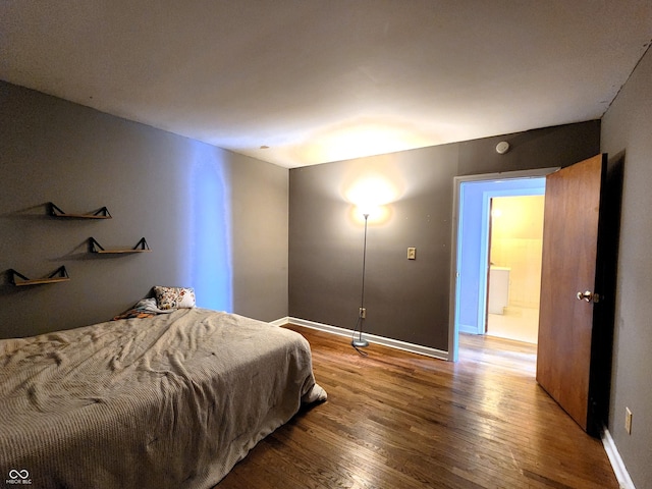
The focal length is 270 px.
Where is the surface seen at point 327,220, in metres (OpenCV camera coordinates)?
(0.02, -0.34, 3.88)

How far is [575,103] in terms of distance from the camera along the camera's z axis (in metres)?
2.06

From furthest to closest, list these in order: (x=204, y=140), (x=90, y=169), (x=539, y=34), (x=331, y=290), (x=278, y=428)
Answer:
(x=331, y=290) → (x=204, y=140) → (x=90, y=169) → (x=278, y=428) → (x=539, y=34)

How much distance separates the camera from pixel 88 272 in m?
2.31

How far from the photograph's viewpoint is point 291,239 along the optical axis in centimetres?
424

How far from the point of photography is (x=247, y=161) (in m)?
3.62

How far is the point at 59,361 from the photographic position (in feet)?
5.24

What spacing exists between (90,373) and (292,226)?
300cm

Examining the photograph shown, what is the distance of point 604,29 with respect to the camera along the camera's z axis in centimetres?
131

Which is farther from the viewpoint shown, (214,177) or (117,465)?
(214,177)

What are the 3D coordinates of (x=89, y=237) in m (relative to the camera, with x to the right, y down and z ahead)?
(-2.00, -0.06, 2.31)

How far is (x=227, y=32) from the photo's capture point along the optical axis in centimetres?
141

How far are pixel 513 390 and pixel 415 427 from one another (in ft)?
3.86

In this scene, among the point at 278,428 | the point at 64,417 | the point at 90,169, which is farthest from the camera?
the point at 90,169

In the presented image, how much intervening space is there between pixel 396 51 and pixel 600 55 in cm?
112

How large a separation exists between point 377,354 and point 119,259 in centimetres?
284

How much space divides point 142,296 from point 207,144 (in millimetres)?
1806

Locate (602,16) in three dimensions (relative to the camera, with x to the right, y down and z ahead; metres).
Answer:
(1.26, -1.04, 1.24)

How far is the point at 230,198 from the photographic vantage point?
11.3ft

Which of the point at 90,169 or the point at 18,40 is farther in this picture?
the point at 90,169

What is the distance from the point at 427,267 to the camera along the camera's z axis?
3.17 metres

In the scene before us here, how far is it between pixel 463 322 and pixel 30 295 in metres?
4.87

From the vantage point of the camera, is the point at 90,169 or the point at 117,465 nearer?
the point at 117,465
